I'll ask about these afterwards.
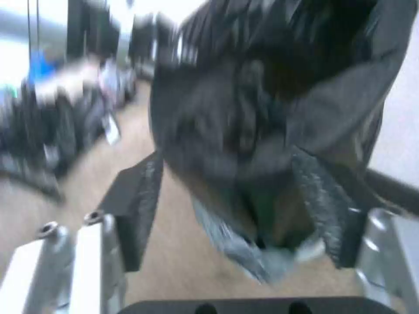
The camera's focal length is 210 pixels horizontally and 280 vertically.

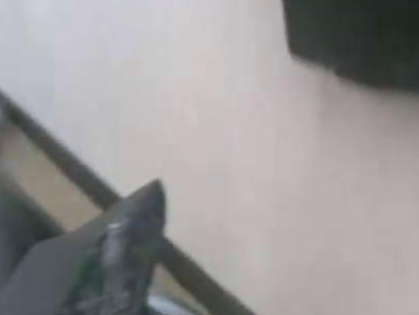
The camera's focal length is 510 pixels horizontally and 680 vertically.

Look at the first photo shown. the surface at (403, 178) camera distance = 52 centimeters
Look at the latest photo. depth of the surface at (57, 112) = 113 centimeters
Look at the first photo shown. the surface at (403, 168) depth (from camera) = 51 centimeters
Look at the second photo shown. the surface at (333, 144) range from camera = 54 centimeters
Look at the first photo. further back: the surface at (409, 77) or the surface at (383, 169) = the surface at (383, 169)
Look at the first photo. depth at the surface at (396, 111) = 46 centimeters
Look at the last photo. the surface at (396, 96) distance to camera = 45 centimeters
